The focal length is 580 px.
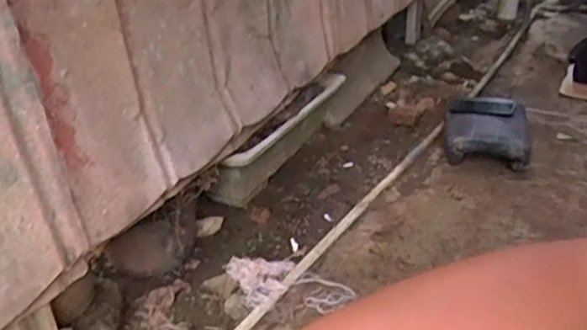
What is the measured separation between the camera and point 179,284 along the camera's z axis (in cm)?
111.1

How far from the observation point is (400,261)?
1.172m

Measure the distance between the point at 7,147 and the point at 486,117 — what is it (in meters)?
1.125

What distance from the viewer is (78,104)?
29.91 inches

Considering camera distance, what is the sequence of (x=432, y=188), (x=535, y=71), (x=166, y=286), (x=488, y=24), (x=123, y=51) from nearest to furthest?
(x=123, y=51), (x=166, y=286), (x=432, y=188), (x=535, y=71), (x=488, y=24)

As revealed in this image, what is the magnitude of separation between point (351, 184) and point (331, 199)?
8.3 centimetres

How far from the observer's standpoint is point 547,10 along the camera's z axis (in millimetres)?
2595

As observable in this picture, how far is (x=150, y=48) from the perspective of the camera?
871 mm

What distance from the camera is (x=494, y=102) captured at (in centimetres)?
151.3

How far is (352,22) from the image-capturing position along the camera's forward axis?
1465mm

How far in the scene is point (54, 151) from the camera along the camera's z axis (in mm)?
723

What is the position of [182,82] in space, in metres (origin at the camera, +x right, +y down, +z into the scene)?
(-0.180, -0.132, 0.944)

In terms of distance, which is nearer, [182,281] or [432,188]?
[182,281]

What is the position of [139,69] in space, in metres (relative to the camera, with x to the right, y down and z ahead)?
(-0.222, -0.138, 0.842)

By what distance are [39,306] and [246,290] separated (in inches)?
16.31

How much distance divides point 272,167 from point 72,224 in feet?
2.221

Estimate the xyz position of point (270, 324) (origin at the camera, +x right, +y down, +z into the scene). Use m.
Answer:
(-0.041, 0.283, 1.038)

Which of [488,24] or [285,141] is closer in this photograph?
[285,141]

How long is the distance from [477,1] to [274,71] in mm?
1806

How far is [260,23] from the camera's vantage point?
112.5 cm

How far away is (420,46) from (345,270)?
110.6cm

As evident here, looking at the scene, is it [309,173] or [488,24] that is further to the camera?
[488,24]

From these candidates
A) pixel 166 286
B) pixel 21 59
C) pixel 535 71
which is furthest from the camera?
pixel 535 71
